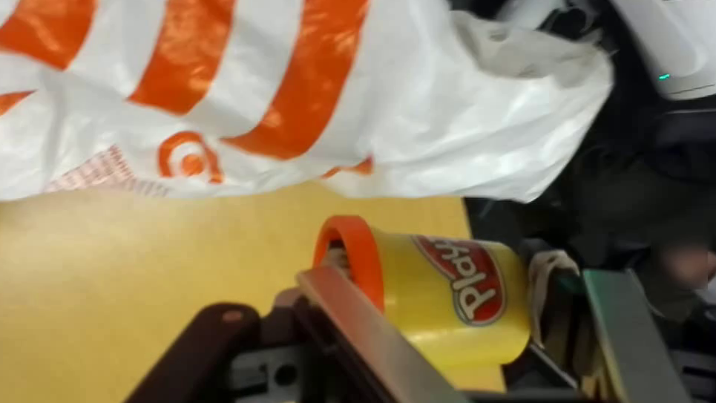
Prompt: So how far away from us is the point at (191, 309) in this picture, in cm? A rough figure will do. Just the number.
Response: 45

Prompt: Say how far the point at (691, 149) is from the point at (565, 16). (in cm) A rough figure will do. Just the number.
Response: 58

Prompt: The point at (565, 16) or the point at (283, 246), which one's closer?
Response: point at (283, 246)

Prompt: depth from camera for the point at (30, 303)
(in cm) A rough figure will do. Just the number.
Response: 39

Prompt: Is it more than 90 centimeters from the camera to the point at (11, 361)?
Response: no

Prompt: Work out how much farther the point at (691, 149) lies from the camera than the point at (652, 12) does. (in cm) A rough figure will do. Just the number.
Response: 57

